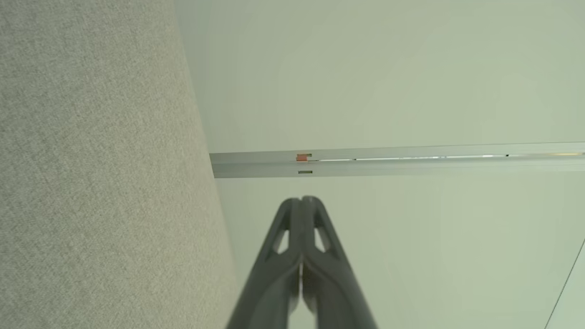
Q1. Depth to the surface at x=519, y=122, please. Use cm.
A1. Estimated at 73.3 centimetres.

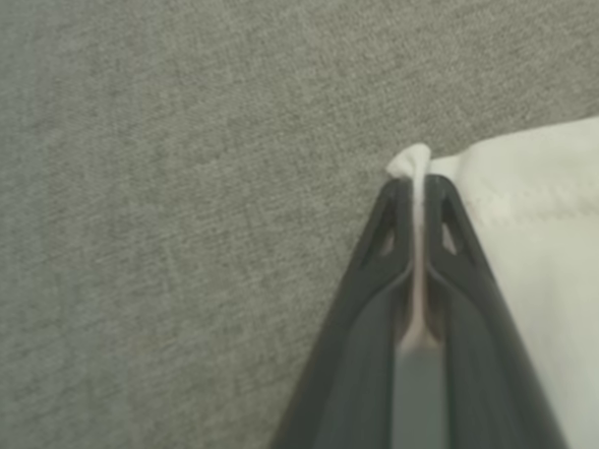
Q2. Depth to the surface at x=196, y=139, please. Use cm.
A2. Estimated at 11.2 centimetres.

